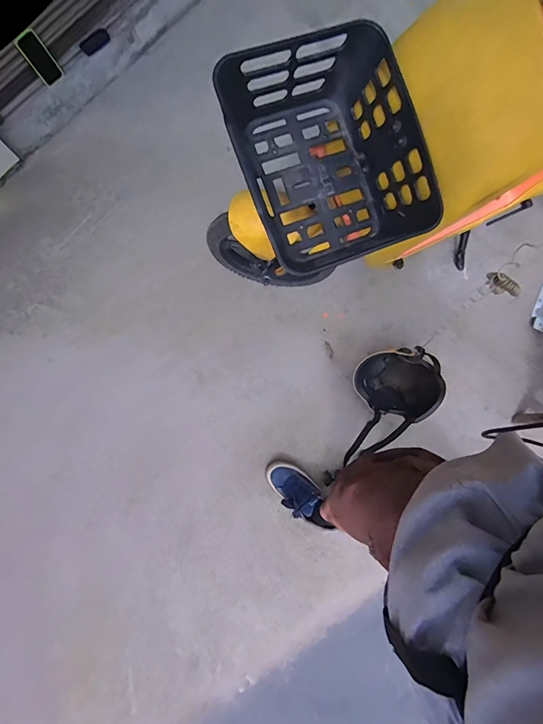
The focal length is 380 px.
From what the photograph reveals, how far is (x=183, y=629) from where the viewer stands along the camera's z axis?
1.095 m

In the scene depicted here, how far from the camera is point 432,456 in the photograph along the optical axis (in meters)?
0.664

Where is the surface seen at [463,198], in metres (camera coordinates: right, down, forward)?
(0.302, -0.258, 0.597)

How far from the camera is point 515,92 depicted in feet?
1.589

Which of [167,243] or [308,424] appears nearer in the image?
[308,424]

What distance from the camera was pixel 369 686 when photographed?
41.28 inches

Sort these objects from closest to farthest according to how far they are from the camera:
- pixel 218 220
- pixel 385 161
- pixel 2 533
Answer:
pixel 385 161 → pixel 218 220 → pixel 2 533

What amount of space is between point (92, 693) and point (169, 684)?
0.211 m

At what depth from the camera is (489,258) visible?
1332 millimetres

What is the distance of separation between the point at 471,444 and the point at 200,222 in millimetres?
1194

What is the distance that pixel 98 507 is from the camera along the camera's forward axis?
1195 mm

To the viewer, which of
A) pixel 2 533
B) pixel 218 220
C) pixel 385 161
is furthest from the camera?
pixel 2 533

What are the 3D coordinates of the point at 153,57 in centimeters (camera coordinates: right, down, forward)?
(-45.6, -117.9, 147.3)

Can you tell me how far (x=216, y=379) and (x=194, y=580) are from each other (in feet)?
1.978

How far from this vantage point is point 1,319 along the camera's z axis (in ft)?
4.212

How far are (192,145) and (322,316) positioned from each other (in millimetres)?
807

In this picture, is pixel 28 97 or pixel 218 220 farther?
pixel 28 97

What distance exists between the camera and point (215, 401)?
1.254 m

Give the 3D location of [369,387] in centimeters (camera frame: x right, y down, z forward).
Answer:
(30.4, 7.8, 118.4)

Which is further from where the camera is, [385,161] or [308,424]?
[308,424]

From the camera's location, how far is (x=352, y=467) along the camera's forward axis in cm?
74.2

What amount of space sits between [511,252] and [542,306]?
0.767 feet

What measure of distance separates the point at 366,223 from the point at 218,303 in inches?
29.42
